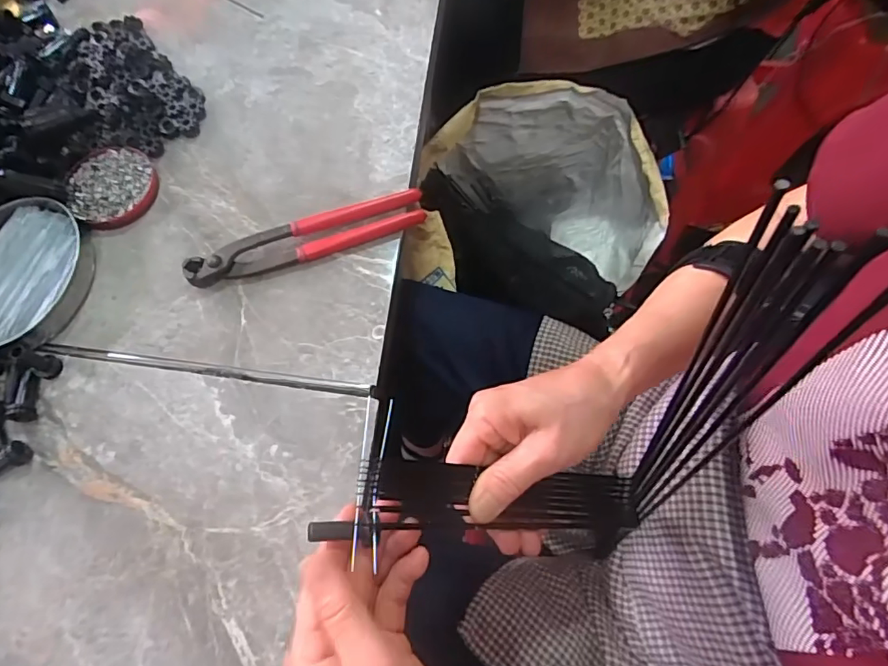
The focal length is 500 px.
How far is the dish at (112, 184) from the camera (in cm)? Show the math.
Edges: (66, 187), (159, 187)
Real size parallel to the image plane ≈ 8.4 cm
Apparent size = 159 - 66 = 93 px
Distance = focal length · real size / apparent size = 500 · 8.4 / 93 = 45.2 cm
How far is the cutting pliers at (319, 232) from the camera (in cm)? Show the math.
Edges: (185, 278), (419, 204)
Real size parallel to the image plane ≈ 20.7 cm
Apparent size = √((419 - 185)² + (278 - 204)²) = 245 px
Distance = focal length · real size / apparent size = 500 · 20.7 / 245 = 42.2 cm
